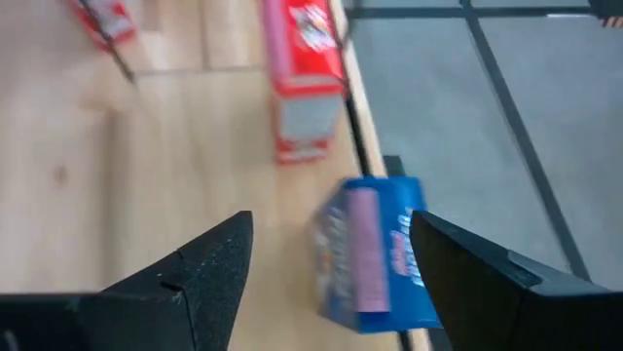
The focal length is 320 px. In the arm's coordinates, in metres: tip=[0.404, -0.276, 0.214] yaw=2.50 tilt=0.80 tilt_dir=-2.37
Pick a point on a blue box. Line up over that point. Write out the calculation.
Blue box: pixel (370, 257)
Spot straight below the gripper: (293, 277)
Error right in the image ≈ 0.022 m
Error up in the image ≈ -0.004 m
Image right, in the arm's axes = (cos(yaw), sin(yaw)) = (cos(2.50), sin(2.50)) = (-0.801, 0.598)
Image up, in the arm's axes = (-sin(yaw), cos(yaw)) = (-0.598, -0.801)
Move = error right * image right + error up * image up = 0.022 * (-0.801, 0.598) + (-0.004) * (-0.598, -0.801) = (-0.015, 0.016) m
Target = tip + move = (0.404, -0.276) + (-0.015, 0.016) = (0.389, -0.260) m
Distance to move = sqrt((-0.015)^2 + 0.016^2) = 0.022 m
Lined up already (within 0.02 m)? 0.022 >= 0.02, so no
